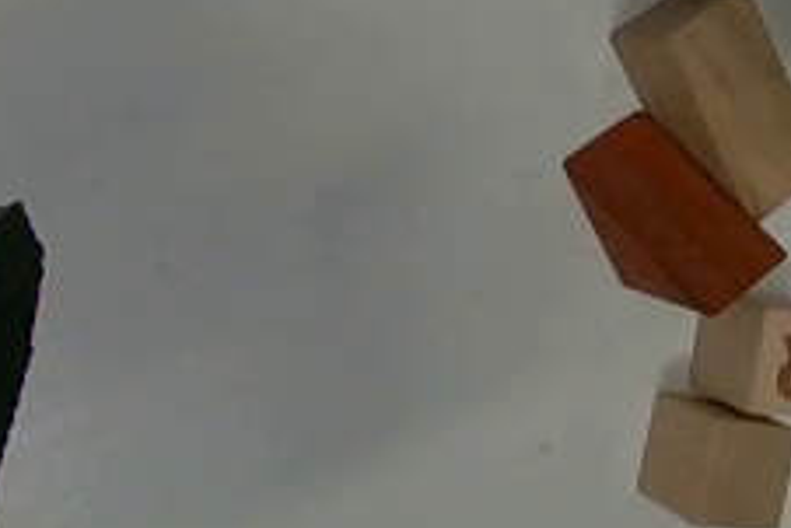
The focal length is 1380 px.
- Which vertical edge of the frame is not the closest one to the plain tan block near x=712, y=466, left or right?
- left
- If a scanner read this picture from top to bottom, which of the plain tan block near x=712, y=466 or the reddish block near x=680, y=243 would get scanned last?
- the plain tan block
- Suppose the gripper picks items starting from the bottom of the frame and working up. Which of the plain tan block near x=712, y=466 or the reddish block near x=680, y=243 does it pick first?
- the plain tan block
